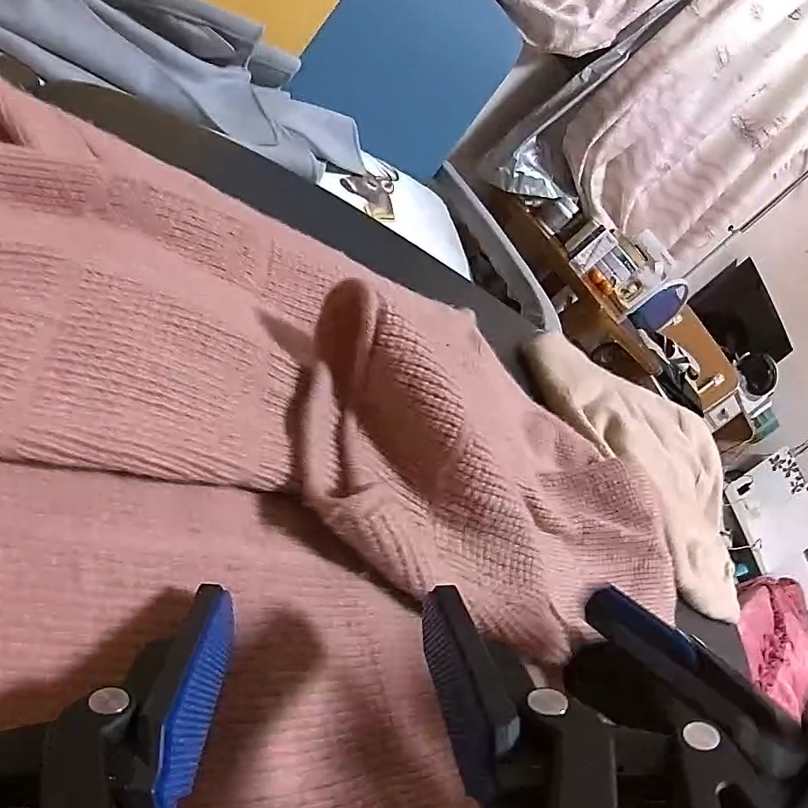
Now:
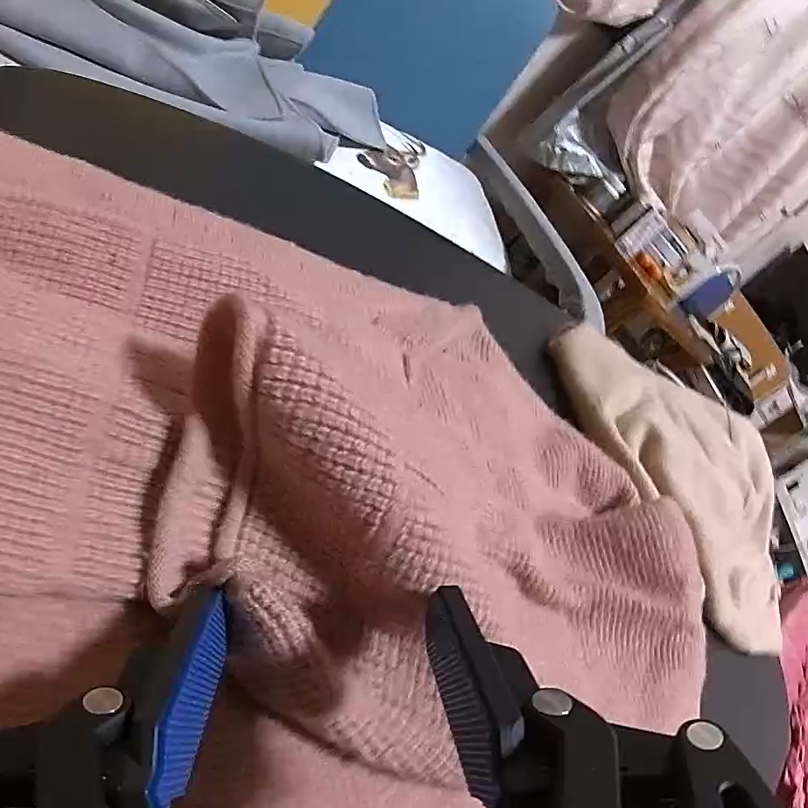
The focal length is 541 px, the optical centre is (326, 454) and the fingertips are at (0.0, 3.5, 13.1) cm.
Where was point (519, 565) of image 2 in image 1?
[529, 496]
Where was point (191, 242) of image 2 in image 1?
[292, 244]
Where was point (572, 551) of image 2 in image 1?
[562, 492]
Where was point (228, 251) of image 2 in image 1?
[315, 253]
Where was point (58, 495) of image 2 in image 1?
[241, 412]
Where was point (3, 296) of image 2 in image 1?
[170, 267]
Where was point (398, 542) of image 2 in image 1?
[469, 456]
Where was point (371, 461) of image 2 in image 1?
[450, 393]
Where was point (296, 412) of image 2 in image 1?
[403, 357]
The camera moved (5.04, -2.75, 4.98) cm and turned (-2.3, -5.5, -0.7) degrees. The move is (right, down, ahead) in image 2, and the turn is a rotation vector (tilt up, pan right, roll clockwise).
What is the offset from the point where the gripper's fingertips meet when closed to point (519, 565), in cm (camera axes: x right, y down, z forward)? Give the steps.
Match in image 1: (529, 496)
Lens distortion: small
With the camera's turn undone = (529, 496) rotated by (2.3, 5.5, 0.7) degrees = (590, 478)
Parallax in y = 478 − 565 = -87 px
Pixels from centre = 478 − 454 = 24 px
Depth = (focal length × move down − pixels from centre × move ahead) / parallax = (541 × (-2.75) − 24 × 4.98) / (-87) = (-1487.75 − 119.52) / (-87) = -1607.27 / (-87) = 18.5 cm
Right of the camera ≈ 7.0 cm
Down from the camera ≈ 4.0 cm
Offset = (right, down, depth) − fingertips = (7.0, 4.0, 18.5) − (0.0, 3.5, 13.1) = (7.0, 0.5, 5.4) cm
Between the fingers? no
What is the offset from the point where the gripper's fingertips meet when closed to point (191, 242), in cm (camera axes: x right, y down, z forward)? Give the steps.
Match in image 1: (292, 244)
Lens distortion: large, but it mostly cancels out here
With the camera's turn undone = (292, 244) rotated by (2.3, 5.5, 0.7) degrees = (347, 219)
Parallax in x = 347 − 191 = 156 px
Pixels from centre = 347 − 326 = 21 px
Depth = (focal length × move right − pixels from centre × move ahead) / parallax = (541 × 5.04 − 21 × 4.98) / 156 = (2726.64 − 104.58) / 156 = 2622.06 / 156 = 16.8 cm
Right of the camera ≈ -4.5 cm
Down from the camera ≈ -7.1 cm
Offset = (right, down, depth) − fingertips = (-4.5, -7.1, 16.8) − (0.0, 3.5, 13.1) = (-4.5, -10.6, 3.7) cm
Between the fingers? no
